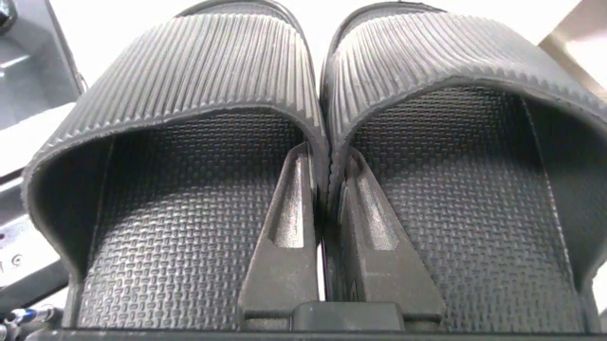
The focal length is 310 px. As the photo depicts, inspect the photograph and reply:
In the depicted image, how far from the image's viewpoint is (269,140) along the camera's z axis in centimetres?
15.4

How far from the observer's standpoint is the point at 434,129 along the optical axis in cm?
16.9

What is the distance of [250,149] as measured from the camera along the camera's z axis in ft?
0.514

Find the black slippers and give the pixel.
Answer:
[190, 133]
